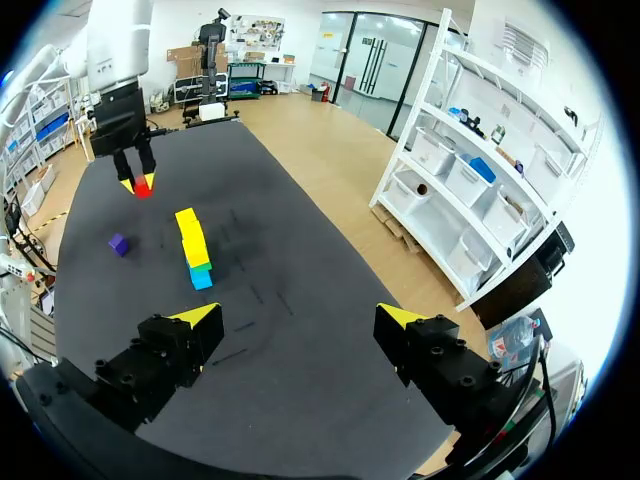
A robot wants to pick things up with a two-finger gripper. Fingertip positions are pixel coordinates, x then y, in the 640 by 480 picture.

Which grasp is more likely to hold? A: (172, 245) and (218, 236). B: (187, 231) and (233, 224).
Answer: A

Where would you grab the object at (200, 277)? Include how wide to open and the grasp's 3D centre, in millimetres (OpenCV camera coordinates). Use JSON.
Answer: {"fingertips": [[180, 248], [211, 239]], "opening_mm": 54, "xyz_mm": [-172, 17, 297]}

